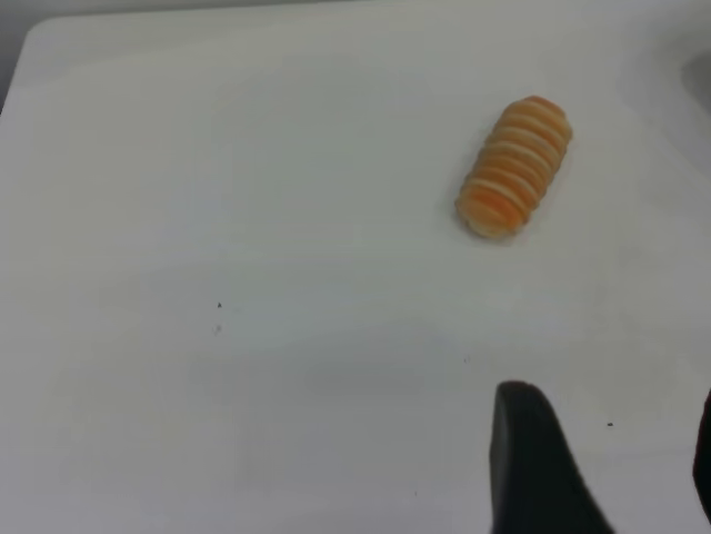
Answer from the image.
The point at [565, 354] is 0.0 centimetres above the work surface.
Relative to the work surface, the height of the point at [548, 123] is 3.9 centimetres.
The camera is 46.3 centimetres above the work surface.
